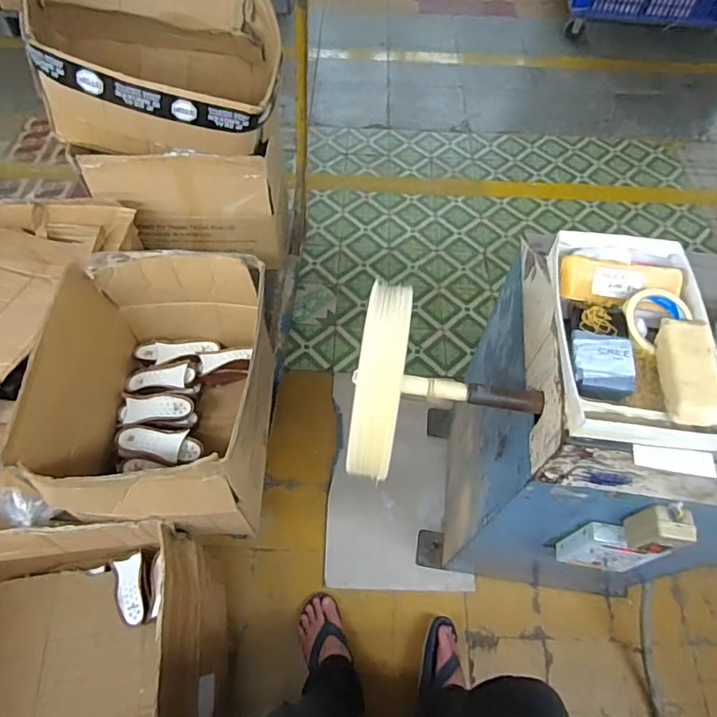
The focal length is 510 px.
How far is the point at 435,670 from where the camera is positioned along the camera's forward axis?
4.253 feet

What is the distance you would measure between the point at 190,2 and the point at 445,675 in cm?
183.7

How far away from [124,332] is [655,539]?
1241 millimetres

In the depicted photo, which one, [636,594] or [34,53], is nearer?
[34,53]

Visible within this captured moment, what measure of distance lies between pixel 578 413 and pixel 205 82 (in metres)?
1.461

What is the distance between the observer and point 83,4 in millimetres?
1269

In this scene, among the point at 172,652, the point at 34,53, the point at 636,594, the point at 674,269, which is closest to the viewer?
the point at 674,269

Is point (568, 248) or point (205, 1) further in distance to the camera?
point (205, 1)

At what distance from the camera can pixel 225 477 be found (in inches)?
35.58

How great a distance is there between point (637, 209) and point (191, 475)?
240.2cm

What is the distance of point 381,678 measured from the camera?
4.501 ft

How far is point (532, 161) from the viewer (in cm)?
257.8

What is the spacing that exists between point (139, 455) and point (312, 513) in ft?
1.956

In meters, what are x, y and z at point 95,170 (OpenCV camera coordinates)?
(-0.708, -0.505, 1.355)

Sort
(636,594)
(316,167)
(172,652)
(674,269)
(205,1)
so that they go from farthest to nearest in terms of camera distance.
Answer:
1. (316,167)
2. (636,594)
3. (205,1)
4. (172,652)
5. (674,269)

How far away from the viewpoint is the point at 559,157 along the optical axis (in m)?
2.595

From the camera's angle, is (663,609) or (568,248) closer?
(568,248)

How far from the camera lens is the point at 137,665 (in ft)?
4.087

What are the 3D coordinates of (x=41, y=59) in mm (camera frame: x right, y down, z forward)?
(-680, -640, 1078)

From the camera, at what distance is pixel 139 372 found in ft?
4.331

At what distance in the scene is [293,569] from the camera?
4.903 feet

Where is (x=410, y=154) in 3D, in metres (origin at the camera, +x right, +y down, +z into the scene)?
(0.260, -1.018, 2.527)

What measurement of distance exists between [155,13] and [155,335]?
0.848 m
